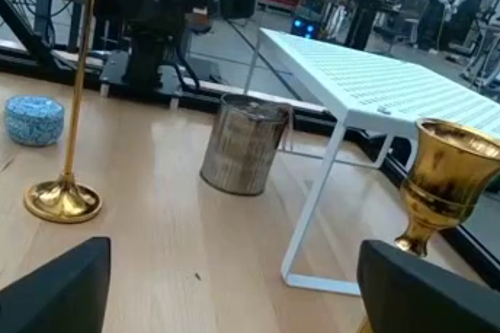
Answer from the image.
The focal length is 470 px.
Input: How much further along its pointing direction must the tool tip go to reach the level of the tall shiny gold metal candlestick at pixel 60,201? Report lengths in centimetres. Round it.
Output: The tall shiny gold metal candlestick at pixel 60,201: 27 cm.
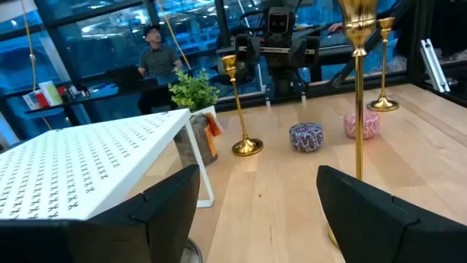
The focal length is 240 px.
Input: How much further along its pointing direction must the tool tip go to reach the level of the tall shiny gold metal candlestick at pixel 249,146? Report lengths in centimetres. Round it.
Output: The tall shiny gold metal candlestick at pixel 249,146: 36 cm.
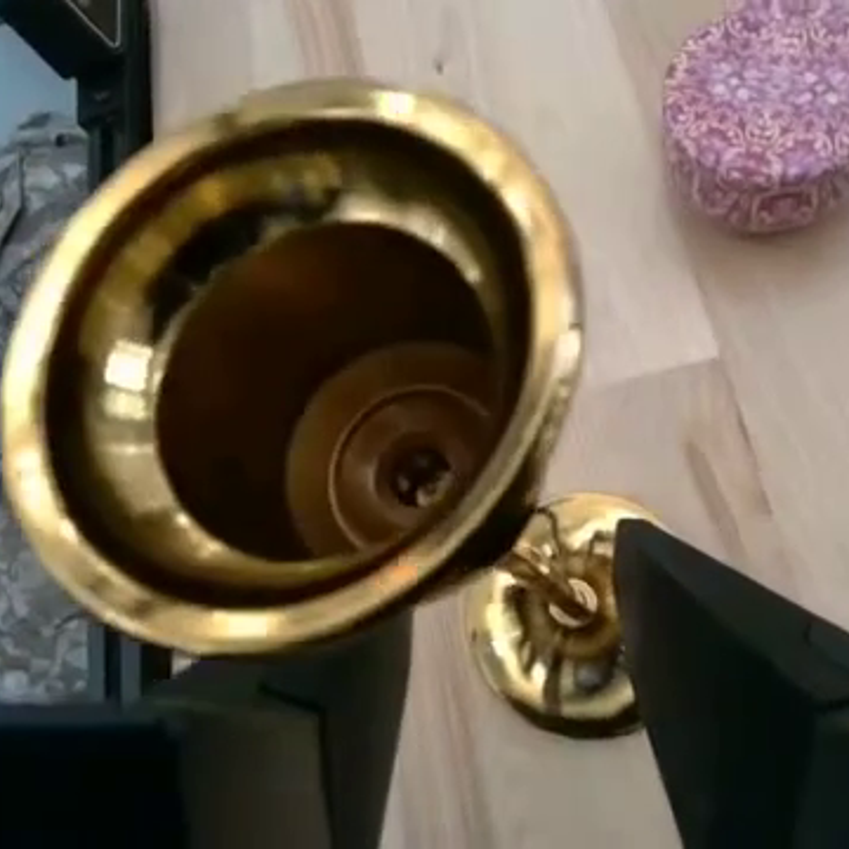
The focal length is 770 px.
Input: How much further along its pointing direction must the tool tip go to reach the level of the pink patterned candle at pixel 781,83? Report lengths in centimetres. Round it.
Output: The pink patterned candle at pixel 781,83: 13 cm.
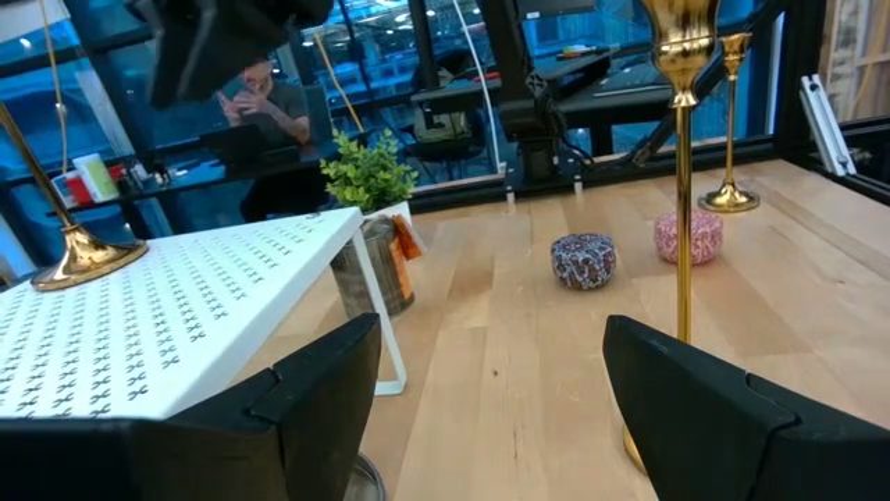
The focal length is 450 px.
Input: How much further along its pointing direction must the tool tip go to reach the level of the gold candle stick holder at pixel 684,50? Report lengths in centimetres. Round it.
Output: The gold candle stick holder at pixel 684,50: 11 cm.
